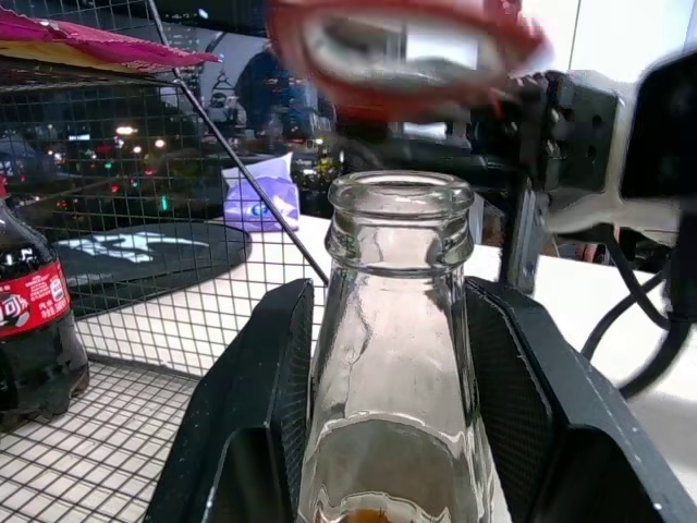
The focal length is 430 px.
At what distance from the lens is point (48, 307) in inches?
9.87

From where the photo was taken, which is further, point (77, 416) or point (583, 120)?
point (77, 416)

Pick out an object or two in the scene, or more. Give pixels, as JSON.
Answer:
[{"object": "red bottle opener", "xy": [403, 56]}, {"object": "glass bottle", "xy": [399, 348]}]

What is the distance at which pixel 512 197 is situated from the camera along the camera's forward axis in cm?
14.7

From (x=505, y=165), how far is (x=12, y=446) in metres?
0.294

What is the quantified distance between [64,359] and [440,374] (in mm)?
269

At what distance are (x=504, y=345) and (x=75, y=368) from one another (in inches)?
11.32

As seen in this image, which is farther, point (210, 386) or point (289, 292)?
point (289, 292)

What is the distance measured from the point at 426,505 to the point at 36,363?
0.257 metres

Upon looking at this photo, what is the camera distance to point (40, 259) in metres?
0.249

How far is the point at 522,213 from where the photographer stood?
0.146 m

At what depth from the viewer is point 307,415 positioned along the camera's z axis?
91 millimetres

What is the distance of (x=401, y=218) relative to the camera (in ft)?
0.278

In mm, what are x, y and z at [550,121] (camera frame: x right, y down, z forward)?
(64, -45, 136)

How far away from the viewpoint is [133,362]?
0.320 metres

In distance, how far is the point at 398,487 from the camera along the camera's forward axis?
0.090m

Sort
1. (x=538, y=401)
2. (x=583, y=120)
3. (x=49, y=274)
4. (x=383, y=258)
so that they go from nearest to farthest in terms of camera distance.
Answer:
(x=538, y=401) < (x=383, y=258) < (x=583, y=120) < (x=49, y=274)

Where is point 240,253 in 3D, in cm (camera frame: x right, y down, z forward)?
(-13.2, -1.0, 51.8)
